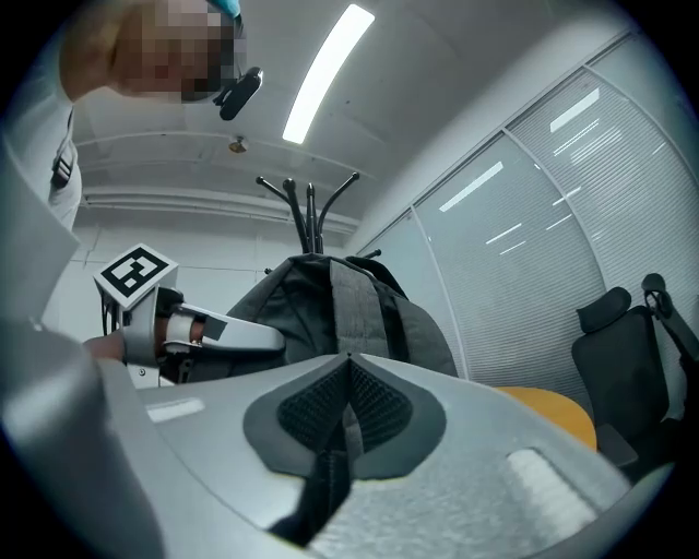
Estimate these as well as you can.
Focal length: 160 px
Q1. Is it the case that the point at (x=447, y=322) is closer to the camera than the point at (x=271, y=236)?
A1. yes

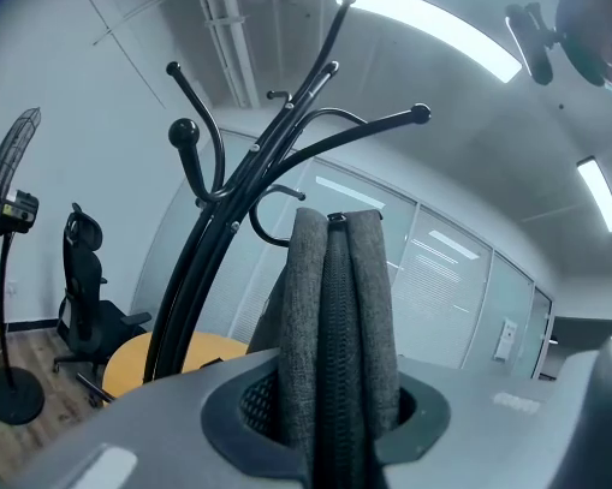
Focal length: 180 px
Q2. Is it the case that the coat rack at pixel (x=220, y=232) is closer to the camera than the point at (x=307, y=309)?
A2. no

